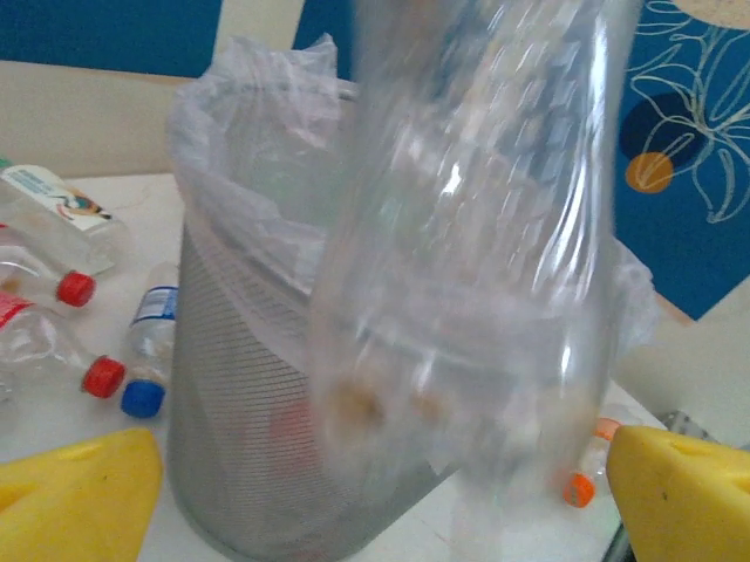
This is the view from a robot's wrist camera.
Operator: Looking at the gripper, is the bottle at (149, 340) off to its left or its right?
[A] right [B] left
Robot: B
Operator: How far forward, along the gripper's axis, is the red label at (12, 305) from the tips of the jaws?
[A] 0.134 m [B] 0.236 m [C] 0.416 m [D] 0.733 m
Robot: B
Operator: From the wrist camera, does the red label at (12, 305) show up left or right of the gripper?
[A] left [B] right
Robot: A
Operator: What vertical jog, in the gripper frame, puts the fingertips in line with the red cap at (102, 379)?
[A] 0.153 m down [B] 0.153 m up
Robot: A
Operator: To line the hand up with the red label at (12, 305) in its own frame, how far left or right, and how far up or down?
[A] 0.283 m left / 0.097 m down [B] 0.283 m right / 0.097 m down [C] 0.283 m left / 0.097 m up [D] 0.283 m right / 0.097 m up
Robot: A
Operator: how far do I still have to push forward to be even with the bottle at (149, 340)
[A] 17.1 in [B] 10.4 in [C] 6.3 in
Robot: B
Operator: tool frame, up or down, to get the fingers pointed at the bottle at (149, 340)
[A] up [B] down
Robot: B
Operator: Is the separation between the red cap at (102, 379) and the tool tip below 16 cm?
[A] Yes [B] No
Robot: B
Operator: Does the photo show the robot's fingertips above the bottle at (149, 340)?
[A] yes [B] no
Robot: B
